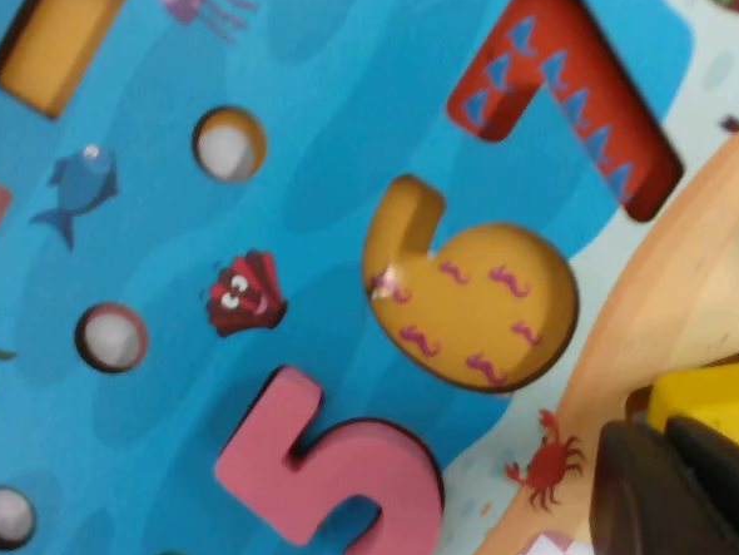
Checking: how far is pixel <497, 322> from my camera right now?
Around 14.0 centimetres
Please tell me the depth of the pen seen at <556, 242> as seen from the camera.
Not in the image
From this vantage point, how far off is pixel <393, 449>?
Around 13.1 centimetres
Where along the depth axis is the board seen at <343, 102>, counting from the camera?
Around 13.2 centimetres
